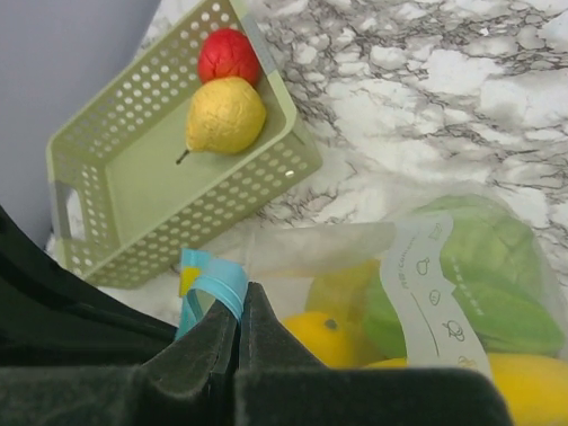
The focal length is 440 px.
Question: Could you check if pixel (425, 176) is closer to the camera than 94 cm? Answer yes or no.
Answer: Yes.

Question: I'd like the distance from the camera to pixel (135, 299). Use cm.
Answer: The depth is 49.7 cm.

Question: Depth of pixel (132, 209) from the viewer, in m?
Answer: That's 0.542 m.

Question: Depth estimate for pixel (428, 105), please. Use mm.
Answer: Approximately 394 mm.

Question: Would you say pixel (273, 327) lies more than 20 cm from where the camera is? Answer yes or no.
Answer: No.

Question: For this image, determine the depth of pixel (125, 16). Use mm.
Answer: Depth: 671 mm.

